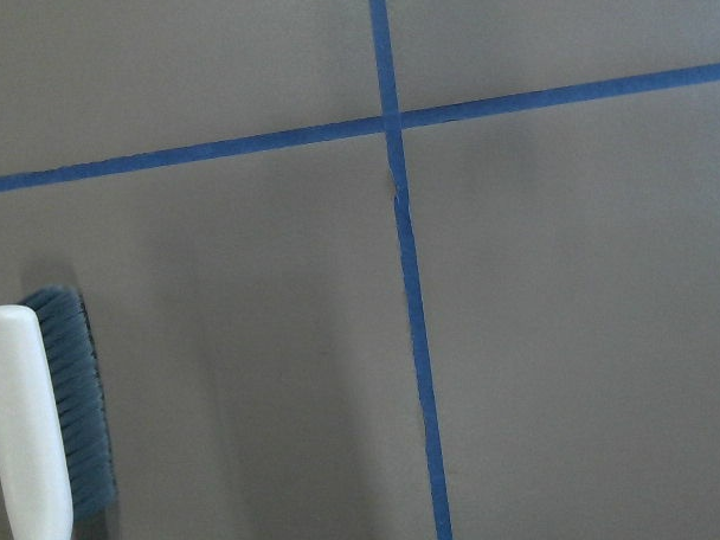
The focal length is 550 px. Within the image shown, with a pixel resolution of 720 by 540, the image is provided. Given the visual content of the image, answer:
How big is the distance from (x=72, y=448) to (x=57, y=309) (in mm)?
92

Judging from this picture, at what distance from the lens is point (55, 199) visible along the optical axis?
363 mm

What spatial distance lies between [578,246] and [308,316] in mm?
173

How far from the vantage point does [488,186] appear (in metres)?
0.334

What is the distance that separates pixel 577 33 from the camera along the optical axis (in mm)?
323

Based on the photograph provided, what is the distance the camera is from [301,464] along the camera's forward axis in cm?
35.8

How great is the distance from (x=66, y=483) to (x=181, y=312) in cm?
11.9

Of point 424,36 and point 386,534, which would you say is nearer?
point 424,36

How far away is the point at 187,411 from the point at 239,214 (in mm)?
135

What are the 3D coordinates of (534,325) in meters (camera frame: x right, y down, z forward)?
(0.108, 0.034, 0.337)

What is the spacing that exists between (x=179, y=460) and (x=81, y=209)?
7.01 inches

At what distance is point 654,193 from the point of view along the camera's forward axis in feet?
1.064

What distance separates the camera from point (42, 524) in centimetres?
31.5

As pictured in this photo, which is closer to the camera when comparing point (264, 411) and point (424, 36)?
point (424, 36)

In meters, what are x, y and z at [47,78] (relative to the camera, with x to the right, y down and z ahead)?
(-0.202, -0.124, 0.357)

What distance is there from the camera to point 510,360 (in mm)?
340

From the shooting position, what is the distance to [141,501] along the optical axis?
0.371 meters

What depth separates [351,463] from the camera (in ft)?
1.164

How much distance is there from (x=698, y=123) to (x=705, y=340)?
12.9 cm

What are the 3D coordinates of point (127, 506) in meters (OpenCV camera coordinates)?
(-0.158, 0.160, 0.373)
